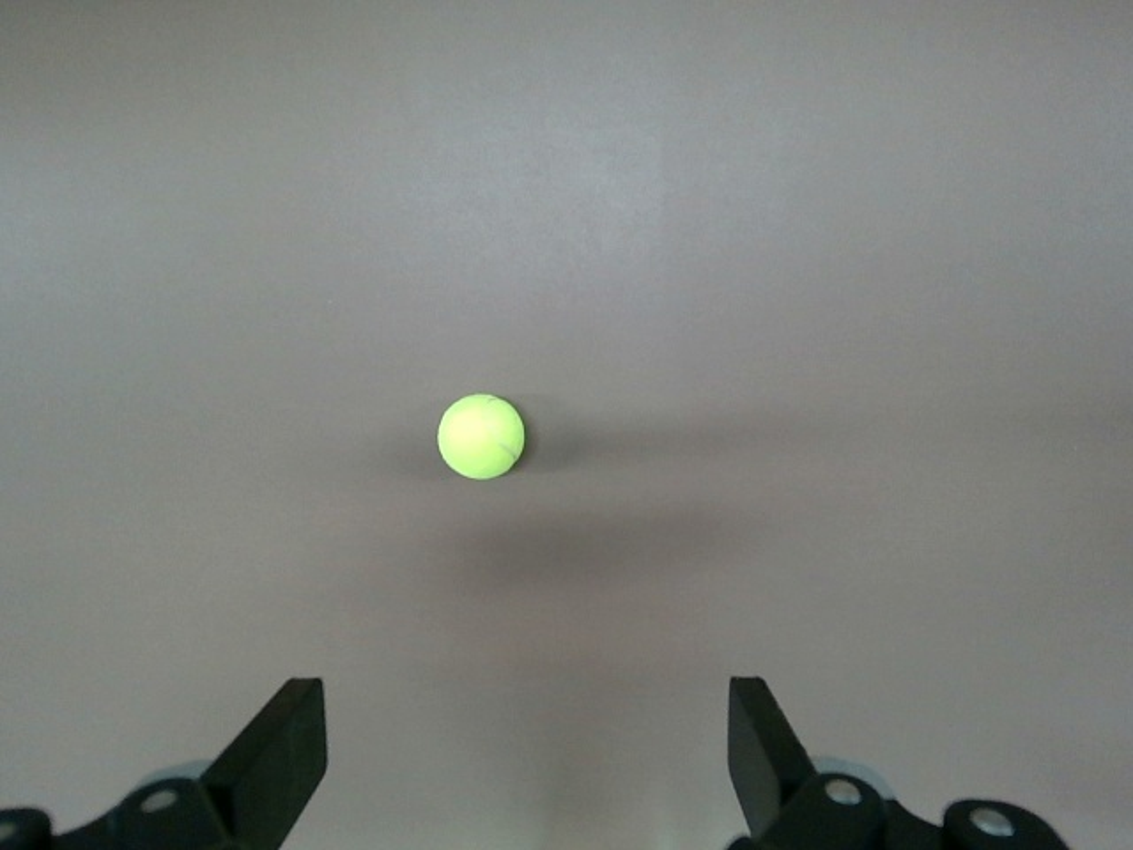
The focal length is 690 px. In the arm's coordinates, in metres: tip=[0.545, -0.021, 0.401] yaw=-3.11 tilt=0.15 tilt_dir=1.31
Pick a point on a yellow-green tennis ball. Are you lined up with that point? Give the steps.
Yellow-green tennis ball: pixel (480, 434)
Going straight down, the gripper lands at: (579, 397)
Error right in the image ≈ -0.072 m
Error up in the image ≈ -0.019 m
Image right, in the arm's axes = (cos(yaw), sin(yaw)) = (cos(-3.11), sin(-3.11)) = (-1.000, -0.032)
Image up, in the arm's axes = (-sin(yaw), cos(yaw)) = (0.032, -1.000)
Move = error right × image right + error up × image up = -0.072 × (-1.000, -0.032) + (-0.019) × (0.032, -1.000) = (0.071, 0.021) m
New position = tip + move = (0.545, -0.021) + (0.071, 0.021) = (0.616, 0.000) m
Length of the move = √(0.071² + 0.021²) = 0.074 m
Lined up (within 0.02 m)? 0.074 ≥ 0.02, so no
